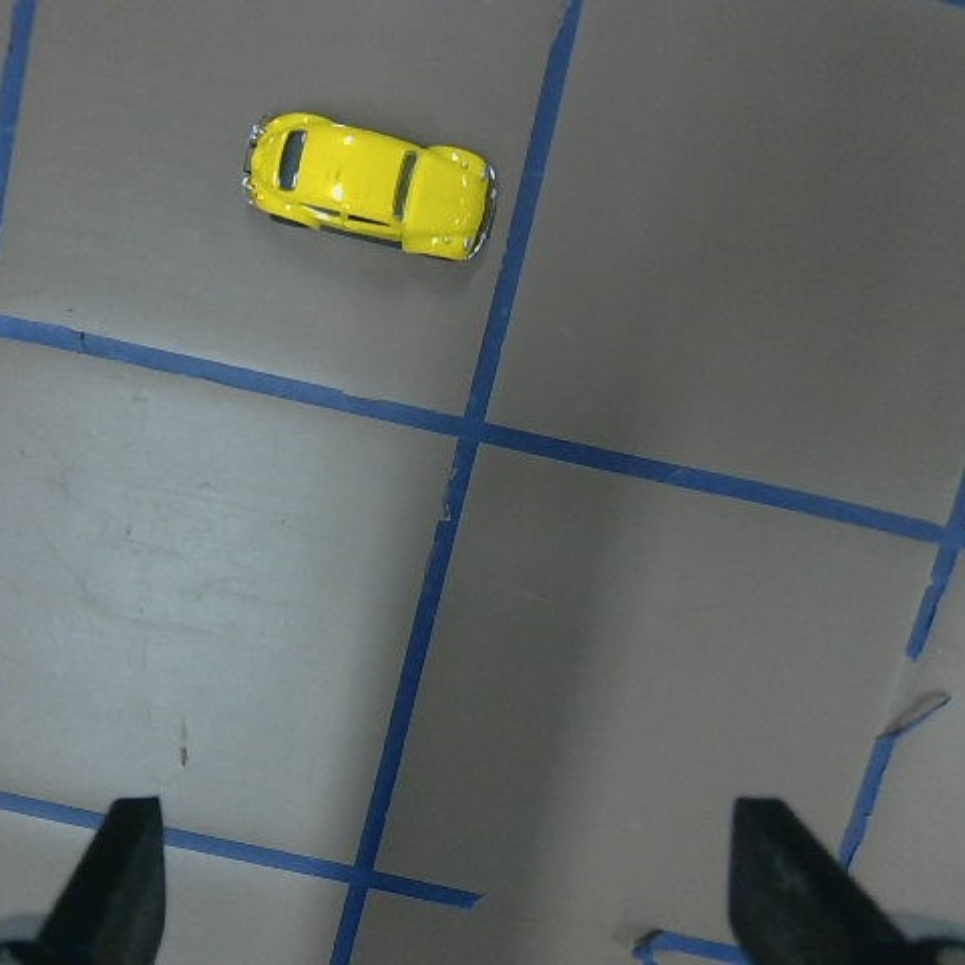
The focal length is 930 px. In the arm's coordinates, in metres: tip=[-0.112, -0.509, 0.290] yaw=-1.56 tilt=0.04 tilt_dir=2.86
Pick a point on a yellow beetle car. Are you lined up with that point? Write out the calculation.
Yellow beetle car: pixel (314, 171)
Going straight down, the gripper lands at: (400, 513)
Gap right in the image ≈ -0.036 m
Gap up in the image ≈ 0.156 m
Image right, in the arm's axes = (cos(yaw), sin(yaw)) = (cos(-1.56), sin(-1.56)) = (0.011, -1.000)
Image up, in the arm's axes = (-sin(yaw), cos(yaw)) = (1.000, 0.011)
Move = gap right × image right + gap up × image up = -0.036 × (0.011, -1.000) + 0.156 × (1.000, 0.011) = (0.156, 0.038) m
New position = tip + move = (-0.112, -0.509) + (0.156, 0.038) = (0.044, -0.471) m
Length of the move = √(0.156² + 0.038²) = 0.161 m
Lined up (within 0.02 m)? 0.161 ≥ 0.02, so no
